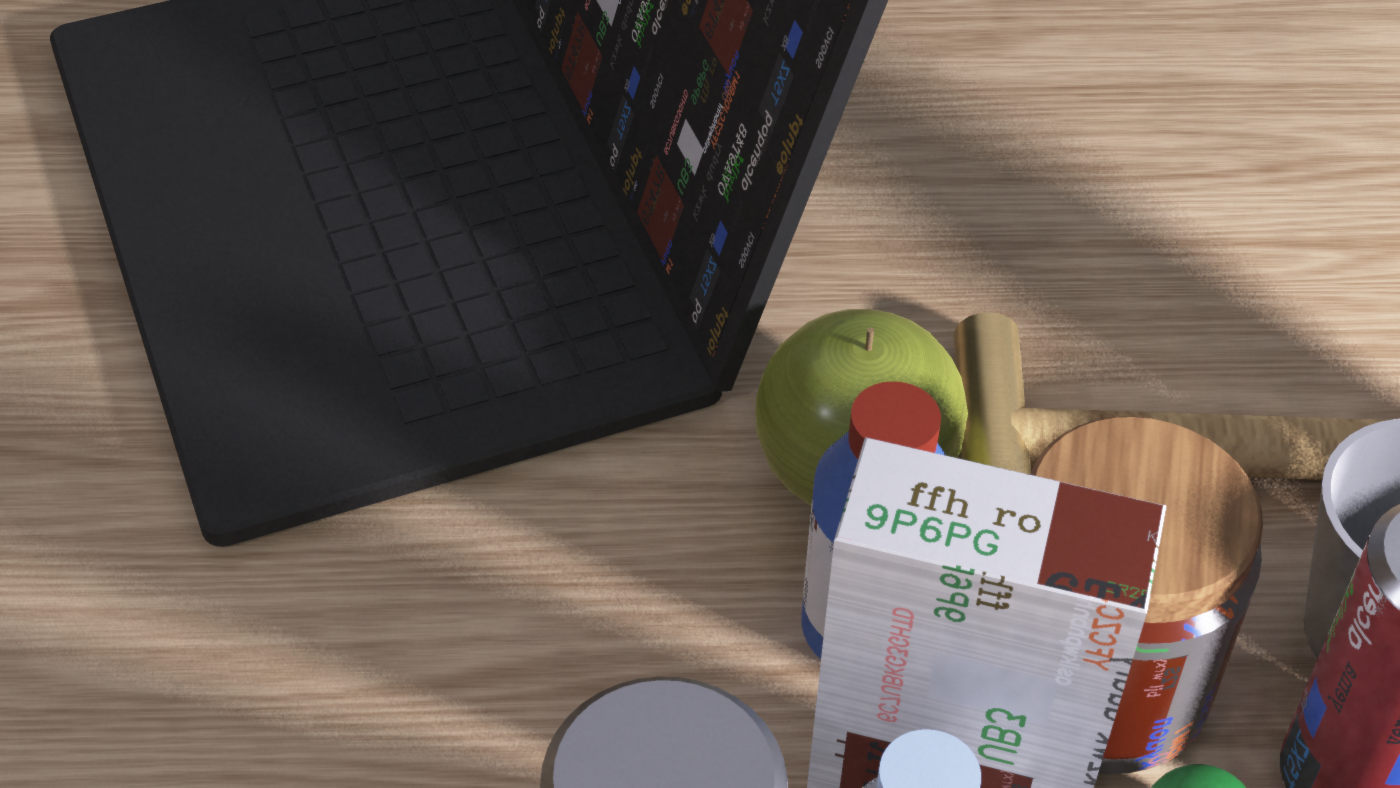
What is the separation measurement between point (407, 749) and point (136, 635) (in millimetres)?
115

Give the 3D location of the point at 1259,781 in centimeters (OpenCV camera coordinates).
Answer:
(19.9, 13.8, 78.3)

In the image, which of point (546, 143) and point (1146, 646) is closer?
point (1146, 646)

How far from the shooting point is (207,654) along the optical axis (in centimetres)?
80.9

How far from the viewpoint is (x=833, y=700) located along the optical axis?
695 mm

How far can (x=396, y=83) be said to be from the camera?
0.995 meters

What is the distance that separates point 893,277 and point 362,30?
27.8cm

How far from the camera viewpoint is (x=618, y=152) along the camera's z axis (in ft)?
3.095

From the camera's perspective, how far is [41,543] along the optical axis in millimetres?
841

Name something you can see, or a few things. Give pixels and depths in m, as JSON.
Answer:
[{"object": "laptop", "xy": [444, 222], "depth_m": 0.938}]

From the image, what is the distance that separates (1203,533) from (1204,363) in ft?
0.677

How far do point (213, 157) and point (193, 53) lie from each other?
7.1 centimetres

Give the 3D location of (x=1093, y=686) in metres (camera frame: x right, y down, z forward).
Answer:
(0.117, 0.087, 0.651)

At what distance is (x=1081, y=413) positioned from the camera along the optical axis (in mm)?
861

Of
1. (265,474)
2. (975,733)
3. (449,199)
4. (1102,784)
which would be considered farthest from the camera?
(449,199)

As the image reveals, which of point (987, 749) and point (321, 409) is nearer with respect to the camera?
point (987, 749)

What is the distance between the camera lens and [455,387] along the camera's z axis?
87.8 cm

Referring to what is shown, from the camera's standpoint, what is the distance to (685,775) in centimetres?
65.4
